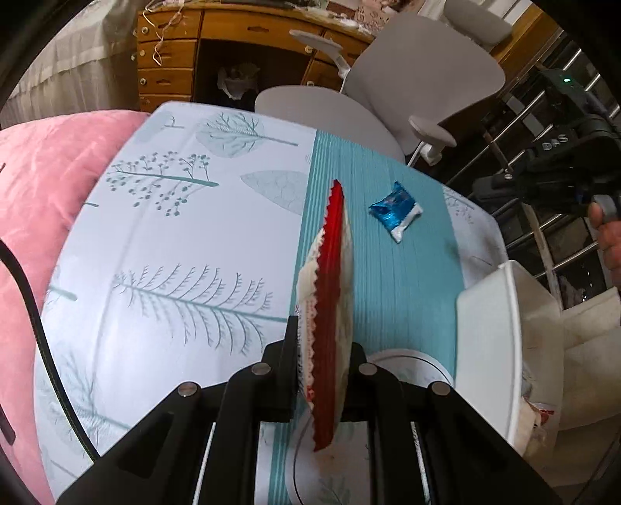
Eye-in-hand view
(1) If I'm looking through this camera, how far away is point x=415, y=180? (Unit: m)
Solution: It's about 0.324 meters away.
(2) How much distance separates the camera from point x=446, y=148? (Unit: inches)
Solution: 30.4 inches.
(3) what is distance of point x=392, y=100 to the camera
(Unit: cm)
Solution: Roughly 62.5 centimeters.
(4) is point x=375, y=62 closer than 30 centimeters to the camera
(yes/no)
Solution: No
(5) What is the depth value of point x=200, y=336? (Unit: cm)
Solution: 15.4 centimeters, roughly.
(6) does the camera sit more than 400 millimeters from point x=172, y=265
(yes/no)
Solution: No
